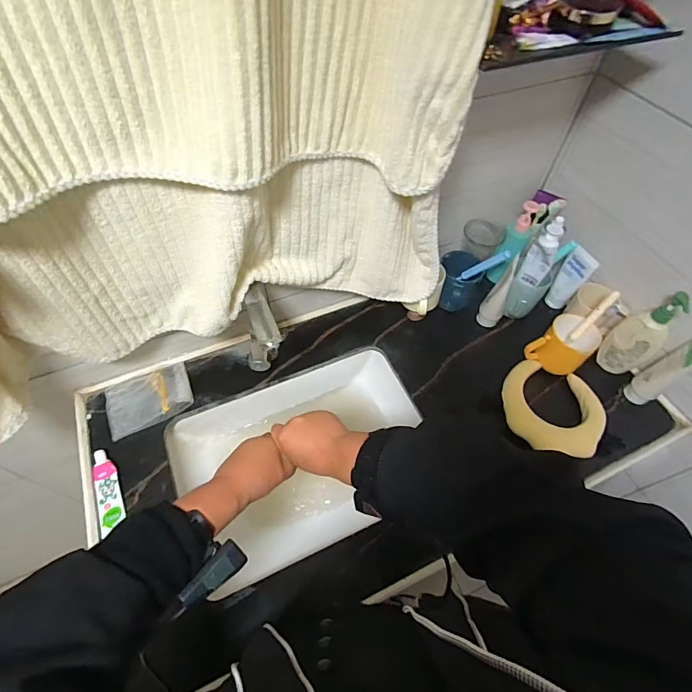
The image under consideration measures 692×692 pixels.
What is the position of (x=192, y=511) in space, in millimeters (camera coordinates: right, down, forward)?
(-160, 172, 420)

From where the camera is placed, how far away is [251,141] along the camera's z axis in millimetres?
418

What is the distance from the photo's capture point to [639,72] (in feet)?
2.043

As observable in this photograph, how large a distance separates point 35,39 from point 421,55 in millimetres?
342

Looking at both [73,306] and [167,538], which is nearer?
[167,538]

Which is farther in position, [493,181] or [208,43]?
[493,181]

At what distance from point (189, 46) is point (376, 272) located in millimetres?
424

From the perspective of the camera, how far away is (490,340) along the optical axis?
79.2 centimetres

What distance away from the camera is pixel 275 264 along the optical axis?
64.4 centimetres

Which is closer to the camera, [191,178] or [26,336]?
[191,178]

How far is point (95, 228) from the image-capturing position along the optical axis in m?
0.485

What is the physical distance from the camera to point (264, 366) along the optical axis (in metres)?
0.721

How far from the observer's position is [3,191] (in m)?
0.362

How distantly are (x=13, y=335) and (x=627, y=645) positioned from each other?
0.714 meters

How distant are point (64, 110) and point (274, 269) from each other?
0.317m

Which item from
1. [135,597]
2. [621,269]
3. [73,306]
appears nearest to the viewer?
[135,597]

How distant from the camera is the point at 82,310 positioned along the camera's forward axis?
1.754 ft

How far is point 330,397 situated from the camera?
2.801ft

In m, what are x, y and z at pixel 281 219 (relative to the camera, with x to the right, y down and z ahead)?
(-0.094, -0.185, 0.588)

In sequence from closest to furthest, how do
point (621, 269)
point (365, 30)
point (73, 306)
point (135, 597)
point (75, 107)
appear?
1. point (135, 597)
2. point (75, 107)
3. point (365, 30)
4. point (73, 306)
5. point (621, 269)

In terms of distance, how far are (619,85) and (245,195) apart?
644mm

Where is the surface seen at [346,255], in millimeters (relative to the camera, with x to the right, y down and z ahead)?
(2, -155, 693)

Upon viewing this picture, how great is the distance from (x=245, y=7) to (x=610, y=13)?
41.5 centimetres
